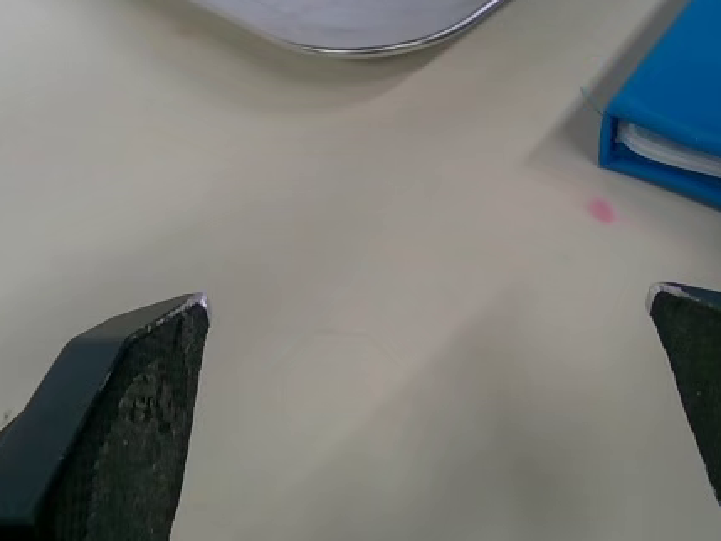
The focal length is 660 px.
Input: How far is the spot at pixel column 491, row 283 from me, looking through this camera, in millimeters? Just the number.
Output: 162
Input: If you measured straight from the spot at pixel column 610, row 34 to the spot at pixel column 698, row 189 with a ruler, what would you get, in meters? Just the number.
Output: 0.072
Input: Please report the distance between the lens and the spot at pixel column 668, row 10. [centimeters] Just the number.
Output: 22.8
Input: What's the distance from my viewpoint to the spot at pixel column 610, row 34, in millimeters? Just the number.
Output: 219
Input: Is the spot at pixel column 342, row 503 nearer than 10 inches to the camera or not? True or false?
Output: True.
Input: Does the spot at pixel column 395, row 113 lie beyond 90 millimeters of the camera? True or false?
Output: True.
